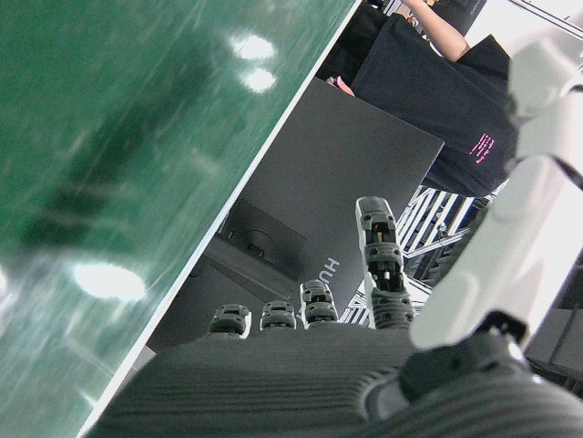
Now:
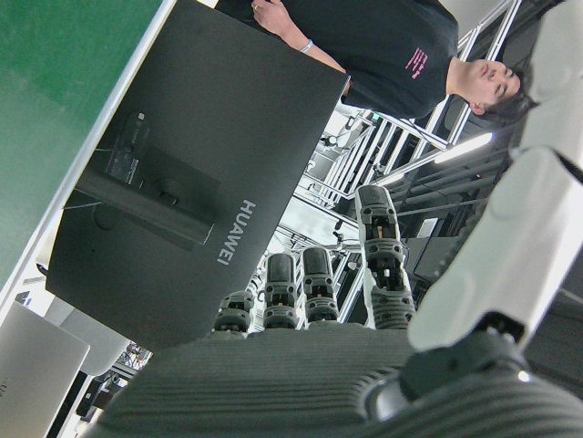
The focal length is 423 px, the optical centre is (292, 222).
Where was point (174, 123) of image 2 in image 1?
[266, 180]
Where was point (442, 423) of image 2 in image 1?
on the gripper
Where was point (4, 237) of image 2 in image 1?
[153, 287]
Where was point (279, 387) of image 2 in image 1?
on the gripper
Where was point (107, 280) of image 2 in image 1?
[187, 326]
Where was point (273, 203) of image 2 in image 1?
[358, 263]
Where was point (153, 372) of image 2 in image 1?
on the gripper
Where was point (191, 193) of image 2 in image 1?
[277, 247]
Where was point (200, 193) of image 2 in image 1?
[286, 248]
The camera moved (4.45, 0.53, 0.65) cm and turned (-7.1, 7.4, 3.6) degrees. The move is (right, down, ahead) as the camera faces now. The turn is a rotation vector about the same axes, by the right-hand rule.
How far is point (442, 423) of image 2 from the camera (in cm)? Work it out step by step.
Match in image 1: it moves with the camera, so can't triangulate
Estimated depth ≈ 6.3 cm
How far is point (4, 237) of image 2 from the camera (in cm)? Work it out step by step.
Match in image 1: (153, 287)
Lens distortion: small
Corrected for the turn = (153, 287) rotated by (7.1, -7.4, -3.6) degrees = (95, 247)
Disparity in x = 95 − 4 = 91 px
Pixels from centre = 95 − 292 = -197 px
Depth = (focal length × move right − pixels from centre × move ahead) ÷ disparity = (423 × 4.45 − (-197) × 0.65) ÷ 91 = (1882.35 − (-128.05)) ÷ 91 = 2010.4 ÷ 91 = 22.1 cm
